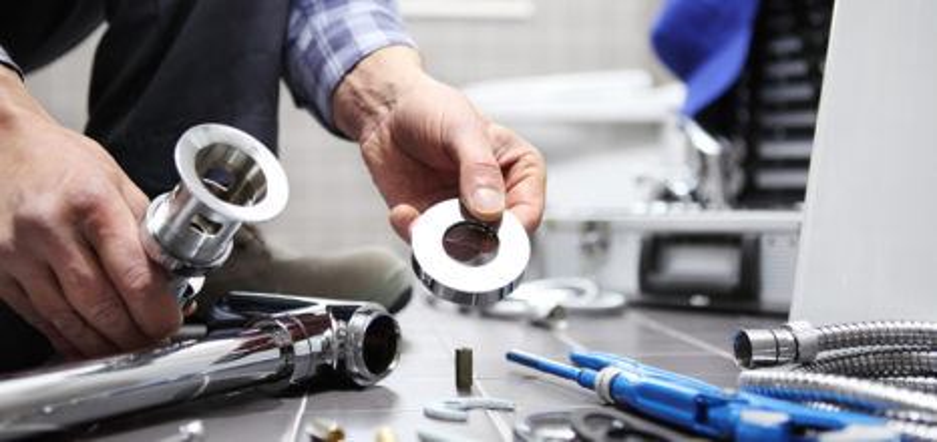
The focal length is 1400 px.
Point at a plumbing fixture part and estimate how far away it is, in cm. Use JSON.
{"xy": [210, 203], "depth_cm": 70.0}
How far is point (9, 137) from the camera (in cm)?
75.0
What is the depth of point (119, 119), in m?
1.04
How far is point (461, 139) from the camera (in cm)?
88.1
